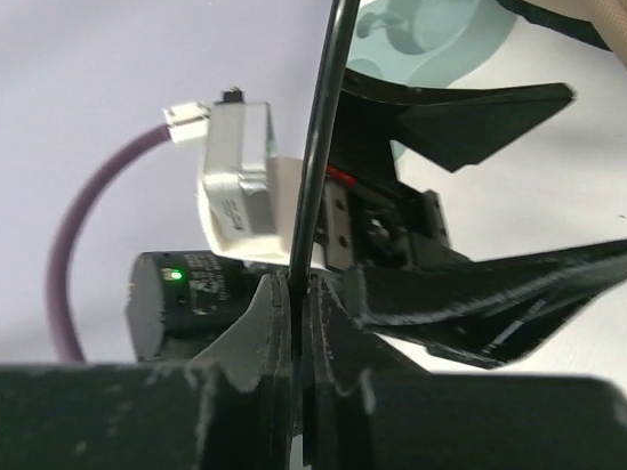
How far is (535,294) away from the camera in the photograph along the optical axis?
186 mm

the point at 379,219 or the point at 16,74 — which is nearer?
the point at 379,219

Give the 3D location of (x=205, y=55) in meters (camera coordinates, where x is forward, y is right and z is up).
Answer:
(0.634, -0.157, 0.259)

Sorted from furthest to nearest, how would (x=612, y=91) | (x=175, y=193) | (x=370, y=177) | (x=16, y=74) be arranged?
(x=175, y=193)
(x=16, y=74)
(x=612, y=91)
(x=370, y=177)

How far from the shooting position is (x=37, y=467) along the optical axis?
29mm

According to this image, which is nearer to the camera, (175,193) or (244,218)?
(244,218)

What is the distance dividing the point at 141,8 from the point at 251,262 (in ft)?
1.580

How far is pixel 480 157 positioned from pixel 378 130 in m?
0.066

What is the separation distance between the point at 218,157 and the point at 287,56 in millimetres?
616

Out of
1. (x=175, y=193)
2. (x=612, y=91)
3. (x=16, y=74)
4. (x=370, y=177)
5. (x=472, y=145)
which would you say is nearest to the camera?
(x=370, y=177)

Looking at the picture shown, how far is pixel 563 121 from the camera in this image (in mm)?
438

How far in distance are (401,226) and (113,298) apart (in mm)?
576

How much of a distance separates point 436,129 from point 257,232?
4.84 inches

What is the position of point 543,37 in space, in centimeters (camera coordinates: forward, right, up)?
(45.8, 23.6, 20.4)

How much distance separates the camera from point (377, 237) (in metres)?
0.224

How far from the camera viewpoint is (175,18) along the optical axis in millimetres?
591

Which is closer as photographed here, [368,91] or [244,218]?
[244,218]

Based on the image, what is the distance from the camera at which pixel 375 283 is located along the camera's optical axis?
166 mm

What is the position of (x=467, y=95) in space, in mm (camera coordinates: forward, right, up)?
(231, 80, 73)

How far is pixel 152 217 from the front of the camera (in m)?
0.675

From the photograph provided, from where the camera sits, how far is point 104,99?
0.573m

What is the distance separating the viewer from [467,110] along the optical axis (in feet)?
0.758

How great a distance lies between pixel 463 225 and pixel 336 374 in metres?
0.473
